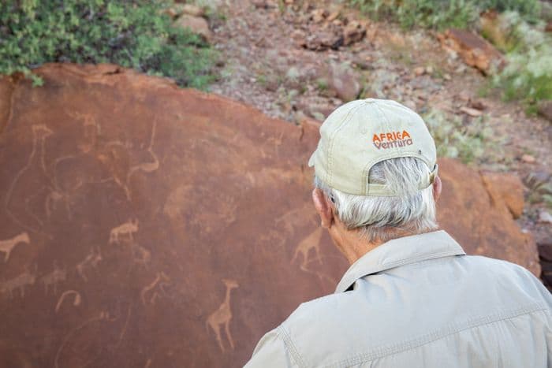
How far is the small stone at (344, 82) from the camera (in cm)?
399.2
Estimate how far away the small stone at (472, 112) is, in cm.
435.0
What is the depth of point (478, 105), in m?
4.44
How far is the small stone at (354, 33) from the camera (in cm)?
470.3
